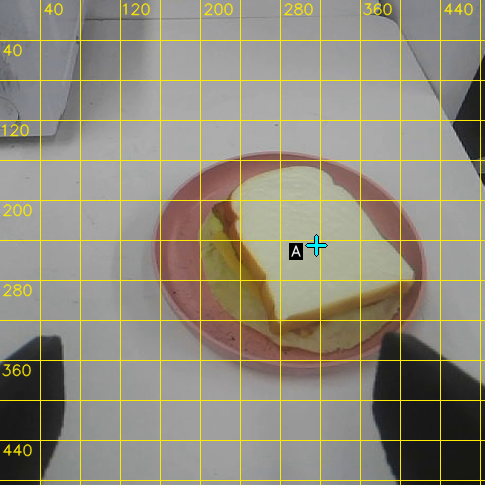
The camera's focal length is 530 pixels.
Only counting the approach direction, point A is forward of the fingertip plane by 0.25 meters.
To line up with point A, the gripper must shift right.
